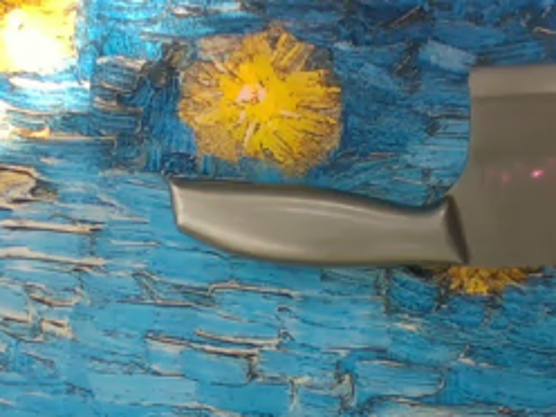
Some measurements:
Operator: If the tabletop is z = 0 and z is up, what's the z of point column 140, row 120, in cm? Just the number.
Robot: 0.0
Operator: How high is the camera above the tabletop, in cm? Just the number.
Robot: 42.3
